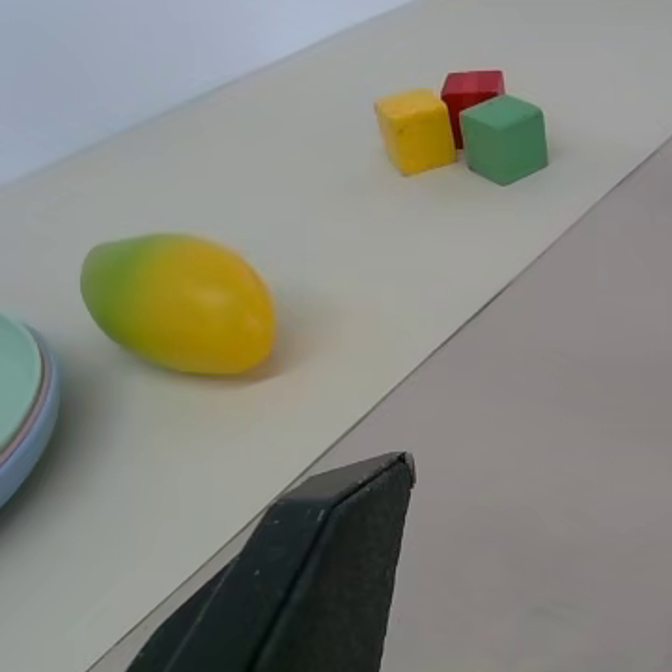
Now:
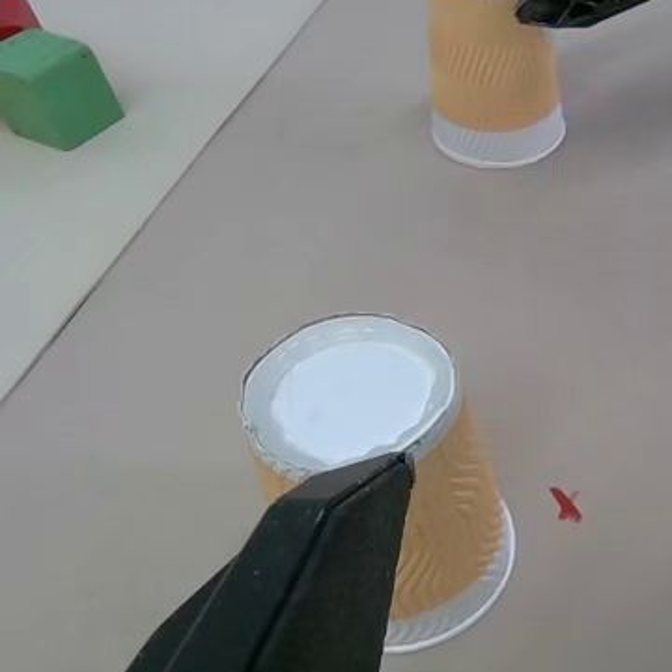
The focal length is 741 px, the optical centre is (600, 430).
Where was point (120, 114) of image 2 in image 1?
[545, 163]
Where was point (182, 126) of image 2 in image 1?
[589, 177]
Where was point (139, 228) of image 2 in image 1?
[544, 249]
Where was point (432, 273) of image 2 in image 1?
out of view
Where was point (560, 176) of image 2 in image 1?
out of view
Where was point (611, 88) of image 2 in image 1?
out of view
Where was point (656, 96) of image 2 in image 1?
out of view
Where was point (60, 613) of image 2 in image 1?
[439, 521]
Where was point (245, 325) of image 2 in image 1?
[615, 337]
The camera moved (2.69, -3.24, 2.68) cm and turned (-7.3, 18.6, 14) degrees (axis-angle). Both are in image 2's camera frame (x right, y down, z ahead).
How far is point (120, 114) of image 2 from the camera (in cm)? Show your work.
Match in image 1: (545, 163)
Lens distortion: too large to triangulate
Estimated depth ≈ 39.9 cm
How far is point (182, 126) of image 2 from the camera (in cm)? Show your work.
Match in image 1: (589, 177)
Lens distortion: too large to triangulate
Estimated depth ≈ 40.0 cm
